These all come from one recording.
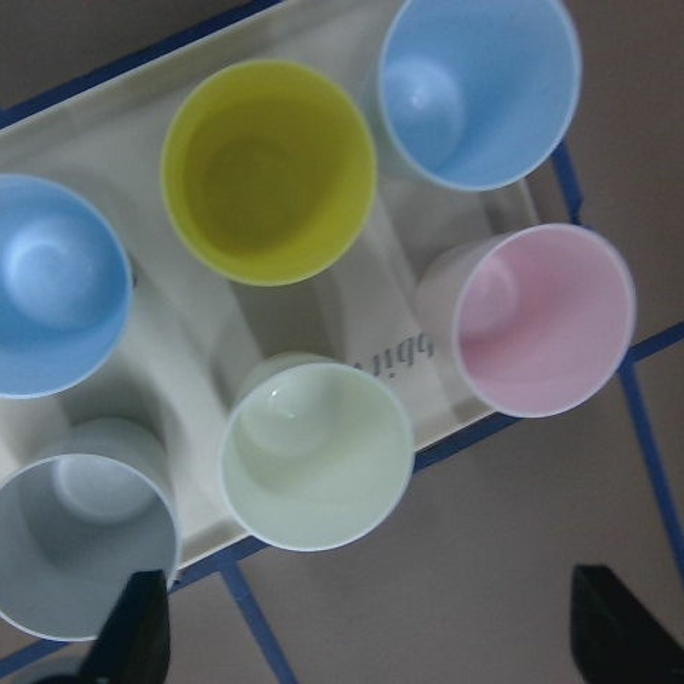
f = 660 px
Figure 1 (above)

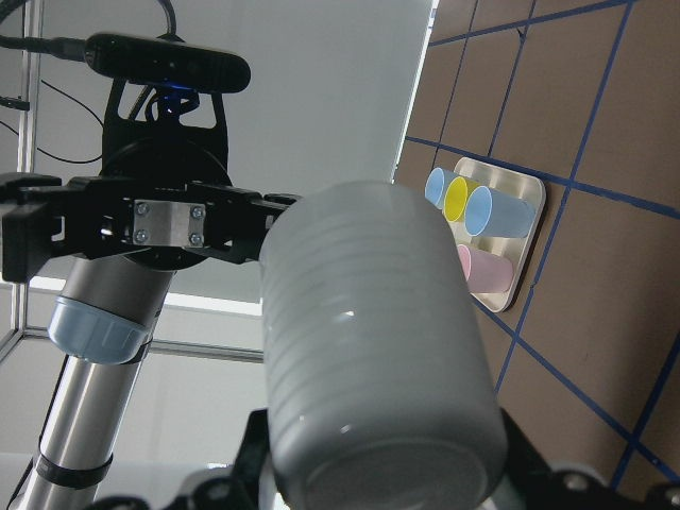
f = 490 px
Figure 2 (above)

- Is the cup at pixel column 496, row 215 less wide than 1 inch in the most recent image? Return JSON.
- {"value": false}
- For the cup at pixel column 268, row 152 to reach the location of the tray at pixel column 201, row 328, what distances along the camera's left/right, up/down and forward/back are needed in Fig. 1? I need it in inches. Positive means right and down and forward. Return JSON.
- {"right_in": -1.3, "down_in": 3.0, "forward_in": 1.1}
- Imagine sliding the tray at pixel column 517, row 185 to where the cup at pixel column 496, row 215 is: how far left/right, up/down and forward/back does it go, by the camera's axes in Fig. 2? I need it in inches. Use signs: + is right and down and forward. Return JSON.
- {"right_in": -2.3, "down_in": 2.1, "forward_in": -3.2}
